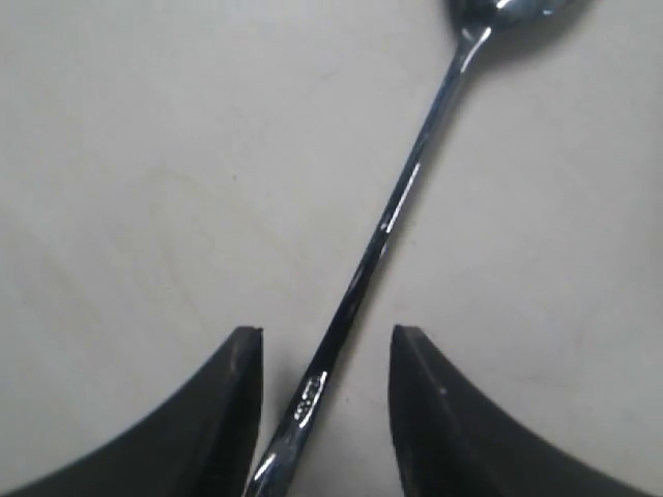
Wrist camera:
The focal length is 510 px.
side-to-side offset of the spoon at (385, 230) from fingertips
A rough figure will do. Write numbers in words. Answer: right sixteen millimetres
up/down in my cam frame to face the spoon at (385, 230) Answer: up
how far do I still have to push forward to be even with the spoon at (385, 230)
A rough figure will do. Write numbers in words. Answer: twenty-four millimetres
